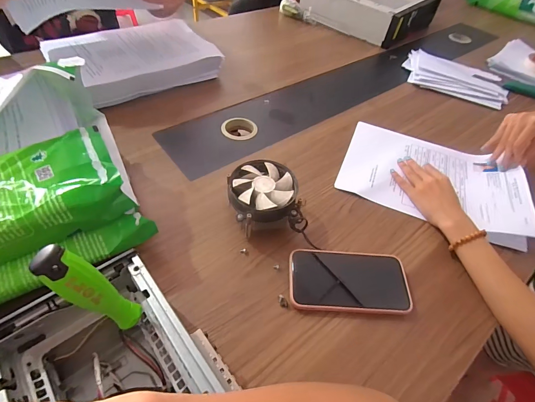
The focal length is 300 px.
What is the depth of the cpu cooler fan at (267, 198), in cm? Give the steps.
Opposite edges: (228, 198), (300, 198)
Real size ≈ 10.4 cm
Size in pixels = 300 - 228 = 72 px
Distance = focal length × real size / size in pixels = 300 × 10.4 / 72 = 43.3 cm
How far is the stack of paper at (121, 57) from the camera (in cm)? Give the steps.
Opposite edges: (46, 60), (197, 34)
Real size ≈ 33.8 cm
Size in pixels = √((197 - 46)² + (60 - 34)²) = 153 px
Distance = focal length × real size / size in pixels = 300 × 33.8 / 153 = 66.3 cm
